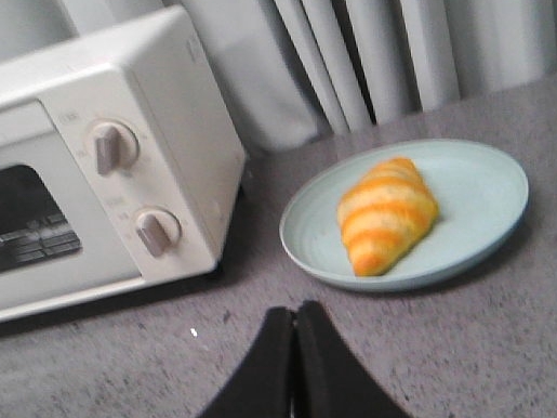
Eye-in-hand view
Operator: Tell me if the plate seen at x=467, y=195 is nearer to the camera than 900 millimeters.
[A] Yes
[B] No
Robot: A
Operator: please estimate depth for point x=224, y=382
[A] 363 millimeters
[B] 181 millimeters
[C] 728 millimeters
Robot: A
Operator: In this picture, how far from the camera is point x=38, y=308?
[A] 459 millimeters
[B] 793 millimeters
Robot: A
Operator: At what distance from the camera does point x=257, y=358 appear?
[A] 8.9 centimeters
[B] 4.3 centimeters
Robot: A
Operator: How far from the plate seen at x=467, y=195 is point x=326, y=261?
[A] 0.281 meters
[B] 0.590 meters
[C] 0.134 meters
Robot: C
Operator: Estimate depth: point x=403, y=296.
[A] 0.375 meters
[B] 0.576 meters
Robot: A
